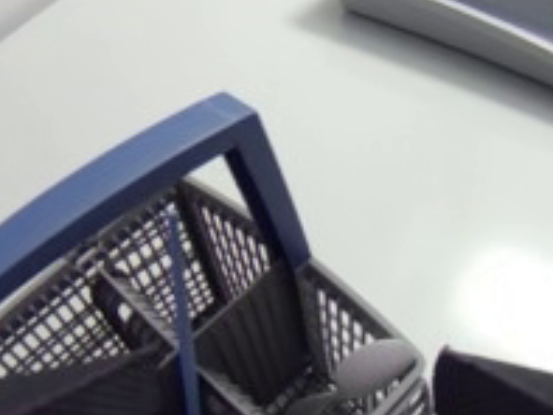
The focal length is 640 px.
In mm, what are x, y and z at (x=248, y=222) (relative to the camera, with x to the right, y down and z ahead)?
(-12, 7, 273)

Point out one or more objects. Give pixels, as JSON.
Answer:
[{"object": "basket", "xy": [225, 379]}]

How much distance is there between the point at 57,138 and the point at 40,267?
37.3 centimetres

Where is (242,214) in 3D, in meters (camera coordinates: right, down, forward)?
(-0.015, 0.003, 0.274)

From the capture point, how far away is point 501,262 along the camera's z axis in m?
0.378

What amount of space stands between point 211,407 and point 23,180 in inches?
11.97

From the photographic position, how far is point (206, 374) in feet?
0.796

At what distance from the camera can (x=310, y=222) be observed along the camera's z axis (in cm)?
41.6

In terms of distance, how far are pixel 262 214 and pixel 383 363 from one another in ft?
0.225

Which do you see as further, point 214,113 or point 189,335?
point 189,335

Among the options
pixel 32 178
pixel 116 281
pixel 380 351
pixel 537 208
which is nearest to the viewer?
pixel 380 351

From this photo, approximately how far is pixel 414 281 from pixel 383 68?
0.200 meters

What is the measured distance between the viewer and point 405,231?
0.402 meters

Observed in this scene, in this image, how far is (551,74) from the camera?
0.447 metres

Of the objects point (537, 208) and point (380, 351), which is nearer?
point (380, 351)

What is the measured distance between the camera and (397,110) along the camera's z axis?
469 mm

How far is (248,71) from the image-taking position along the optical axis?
521mm

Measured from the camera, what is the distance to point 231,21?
57.0cm
